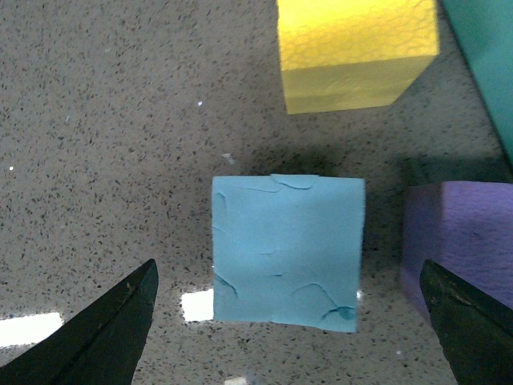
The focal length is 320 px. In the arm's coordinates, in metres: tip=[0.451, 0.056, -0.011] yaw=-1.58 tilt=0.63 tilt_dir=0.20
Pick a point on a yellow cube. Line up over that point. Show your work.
Yellow cube: at (357, 53)
Going straight down, the gripper lands at: (286, 260)
Gap right in the image ≈ 0.026 m
Gap up in the image ≈ 0.076 m
Image right, in the arm's axes = (cos(yaw), sin(yaw)) = (cos(-1.58), sin(-1.58)) = (-0.009, -1.000)
Image up, in the arm's axes = (-sin(yaw), cos(yaw)) = (1.000, -0.009)
Move = gap right × image right + gap up × image up = 0.026 × (-0.009, -1.000) + 0.076 × (1.000, -0.009) = (0.076, -0.027) m
Goal = tip + move = (0.451, 0.056) + (0.076, -0.027) = (0.527, 0.029) m
Distance to move = √(0.076² + (-0.027)²) = 0.081 m
Lined up before moving (within 0.02 m)? 0.081 ≥ 0.02, so no
